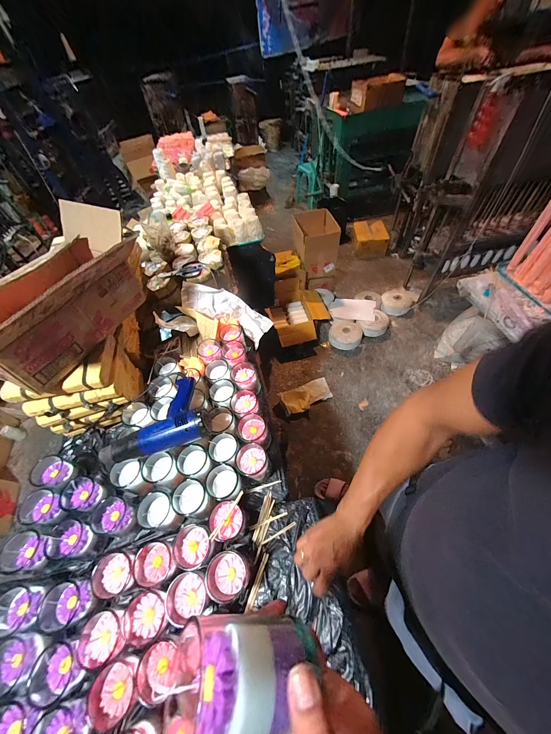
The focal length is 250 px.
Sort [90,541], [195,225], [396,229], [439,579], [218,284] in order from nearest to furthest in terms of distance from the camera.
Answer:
[439,579], [90,541], [218,284], [195,225], [396,229]

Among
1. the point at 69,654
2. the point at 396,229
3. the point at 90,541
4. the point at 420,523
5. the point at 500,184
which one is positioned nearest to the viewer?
the point at 420,523

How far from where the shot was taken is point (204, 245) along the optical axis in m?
0.959

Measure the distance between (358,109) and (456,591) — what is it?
2753mm

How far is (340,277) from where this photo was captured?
6.880 ft

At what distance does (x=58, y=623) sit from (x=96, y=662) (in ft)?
0.353

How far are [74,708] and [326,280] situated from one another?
2035 millimetres

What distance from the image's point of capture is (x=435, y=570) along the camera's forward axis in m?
0.283

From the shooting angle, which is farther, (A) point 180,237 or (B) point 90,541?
(A) point 180,237

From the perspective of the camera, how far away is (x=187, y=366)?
0.789 metres

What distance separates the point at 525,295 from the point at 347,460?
984 millimetres

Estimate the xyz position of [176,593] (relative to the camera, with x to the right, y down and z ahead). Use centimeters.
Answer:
(-17.9, 41.0, 46.1)

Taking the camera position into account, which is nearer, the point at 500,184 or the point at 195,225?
the point at 195,225

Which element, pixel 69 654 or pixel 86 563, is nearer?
pixel 69 654

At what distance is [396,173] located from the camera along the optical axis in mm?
1814

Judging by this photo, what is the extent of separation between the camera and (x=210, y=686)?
17.9 centimetres

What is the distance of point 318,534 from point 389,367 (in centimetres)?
129.7

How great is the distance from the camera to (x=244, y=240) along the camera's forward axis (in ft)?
4.121

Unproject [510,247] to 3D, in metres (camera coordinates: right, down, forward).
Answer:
(1.548, -0.787, 1.675)

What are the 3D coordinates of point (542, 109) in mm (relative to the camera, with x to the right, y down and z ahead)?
(1285, -1240, 1224)

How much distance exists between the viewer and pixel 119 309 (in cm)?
66.6

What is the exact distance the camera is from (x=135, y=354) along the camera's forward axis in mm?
787

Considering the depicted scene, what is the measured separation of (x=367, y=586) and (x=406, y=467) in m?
0.898
